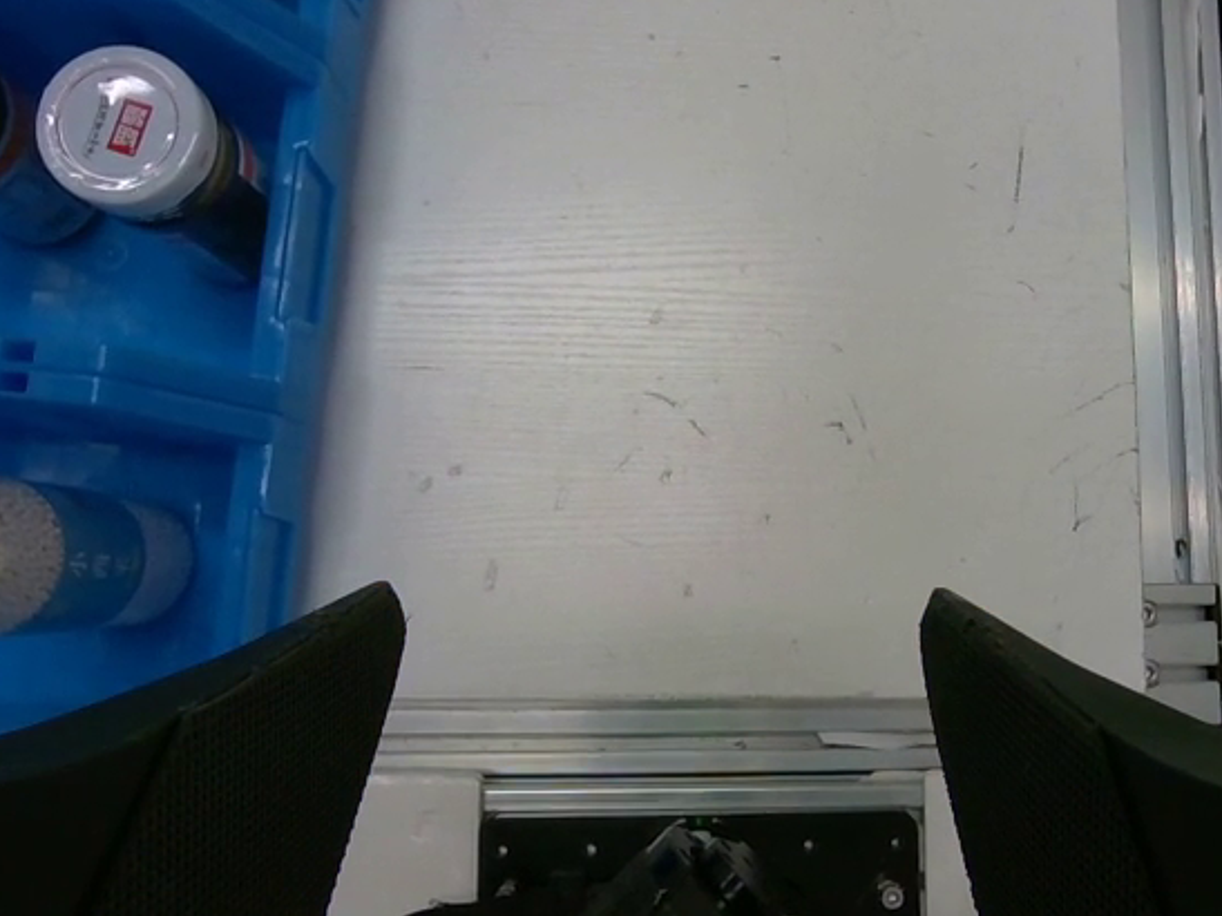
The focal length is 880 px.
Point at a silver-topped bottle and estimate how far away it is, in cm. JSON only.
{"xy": [48, 555], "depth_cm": 29.5}
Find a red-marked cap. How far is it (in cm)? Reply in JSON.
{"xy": [126, 123], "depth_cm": 32.0}
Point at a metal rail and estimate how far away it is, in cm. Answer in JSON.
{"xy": [1176, 298], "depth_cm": 45.6}
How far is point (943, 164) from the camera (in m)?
0.432
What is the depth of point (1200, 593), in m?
0.442
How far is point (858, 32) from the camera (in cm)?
43.5
